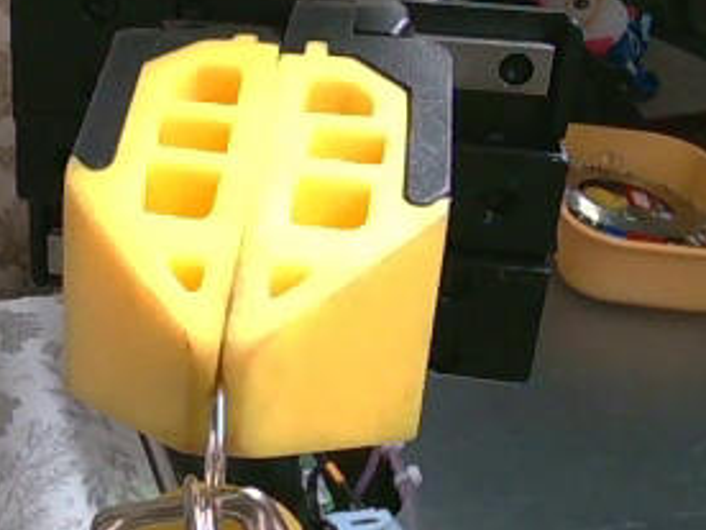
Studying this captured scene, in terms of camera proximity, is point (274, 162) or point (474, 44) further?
point (474, 44)

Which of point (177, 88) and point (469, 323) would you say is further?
point (469, 323)

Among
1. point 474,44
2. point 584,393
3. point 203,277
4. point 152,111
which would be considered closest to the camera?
point 203,277

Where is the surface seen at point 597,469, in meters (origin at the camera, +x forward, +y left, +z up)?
(0.686, -0.155, -0.132)

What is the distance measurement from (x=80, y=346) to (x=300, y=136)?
0.133 ft

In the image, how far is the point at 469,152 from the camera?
7.11 inches

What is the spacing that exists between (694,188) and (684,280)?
18.5cm

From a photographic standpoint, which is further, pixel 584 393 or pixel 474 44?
pixel 584 393

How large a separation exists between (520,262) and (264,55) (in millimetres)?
66

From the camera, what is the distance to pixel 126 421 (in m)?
0.12

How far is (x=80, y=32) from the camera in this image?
167mm

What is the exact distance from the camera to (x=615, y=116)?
1264mm

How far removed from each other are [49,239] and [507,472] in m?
0.53

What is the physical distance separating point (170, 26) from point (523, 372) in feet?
0.29

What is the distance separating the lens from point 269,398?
0.11 meters

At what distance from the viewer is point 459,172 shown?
0.18 m

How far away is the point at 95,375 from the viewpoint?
0.404 feet

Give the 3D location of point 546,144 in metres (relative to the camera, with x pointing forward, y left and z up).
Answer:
(0.187, -0.034, 0.022)

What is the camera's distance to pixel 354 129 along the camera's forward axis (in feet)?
0.45

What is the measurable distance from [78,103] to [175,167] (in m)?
0.06

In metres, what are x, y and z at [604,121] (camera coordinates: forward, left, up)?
(1.239, -0.293, 0.171)

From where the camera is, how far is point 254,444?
0.367 ft

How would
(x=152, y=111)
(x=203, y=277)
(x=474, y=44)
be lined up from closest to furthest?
(x=203, y=277) < (x=152, y=111) < (x=474, y=44)
